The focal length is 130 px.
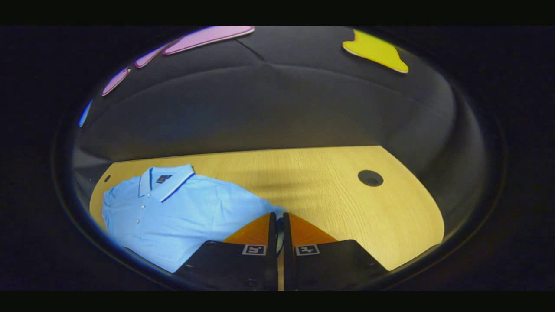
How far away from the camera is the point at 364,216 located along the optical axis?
16.1 cm

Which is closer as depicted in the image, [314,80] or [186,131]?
[314,80]

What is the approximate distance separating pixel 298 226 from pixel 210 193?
16.8 centimetres

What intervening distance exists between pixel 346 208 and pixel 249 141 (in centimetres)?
25.8

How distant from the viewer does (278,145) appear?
12.56 inches

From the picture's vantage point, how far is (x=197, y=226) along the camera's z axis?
14.5 cm

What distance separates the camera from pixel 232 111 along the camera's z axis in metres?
0.229

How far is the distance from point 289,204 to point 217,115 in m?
0.239

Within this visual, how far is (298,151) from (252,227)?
250mm

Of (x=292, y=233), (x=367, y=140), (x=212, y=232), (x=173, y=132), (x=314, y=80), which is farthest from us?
(x=367, y=140)

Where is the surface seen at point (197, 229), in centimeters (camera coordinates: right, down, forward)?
(-11.8, 10.5, 14.1)

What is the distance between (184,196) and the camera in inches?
7.44

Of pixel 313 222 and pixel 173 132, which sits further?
pixel 173 132

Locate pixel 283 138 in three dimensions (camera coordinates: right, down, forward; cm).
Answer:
(1.3, -7.3, 30.1)

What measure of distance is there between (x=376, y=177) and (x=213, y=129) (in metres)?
0.388

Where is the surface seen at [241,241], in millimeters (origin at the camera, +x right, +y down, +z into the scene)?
(-28, 64, 80)

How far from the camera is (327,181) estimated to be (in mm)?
235

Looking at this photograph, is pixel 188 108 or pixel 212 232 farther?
pixel 188 108

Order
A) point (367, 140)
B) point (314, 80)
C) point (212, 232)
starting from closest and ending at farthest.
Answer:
point (212, 232) < point (314, 80) < point (367, 140)

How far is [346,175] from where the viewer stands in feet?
0.801

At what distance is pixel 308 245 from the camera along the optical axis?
2.78 inches

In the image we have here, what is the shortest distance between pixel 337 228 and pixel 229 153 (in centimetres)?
31.1

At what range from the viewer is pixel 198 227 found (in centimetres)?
14.4
